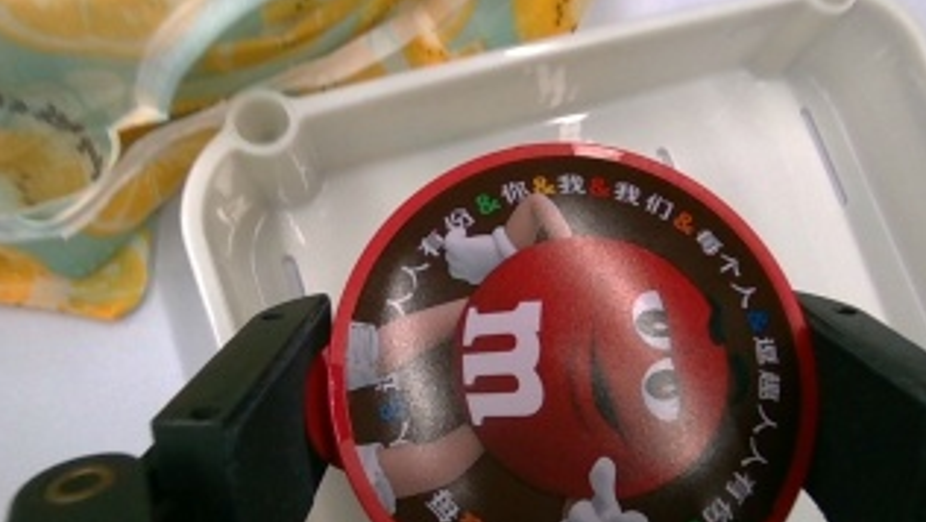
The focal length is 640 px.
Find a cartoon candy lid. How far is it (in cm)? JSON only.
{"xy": [572, 406], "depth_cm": 8.2}
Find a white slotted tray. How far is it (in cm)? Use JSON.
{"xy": [780, 89], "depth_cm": 21.7}
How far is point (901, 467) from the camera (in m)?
0.07
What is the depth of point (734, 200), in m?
0.21
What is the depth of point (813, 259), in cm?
20.7
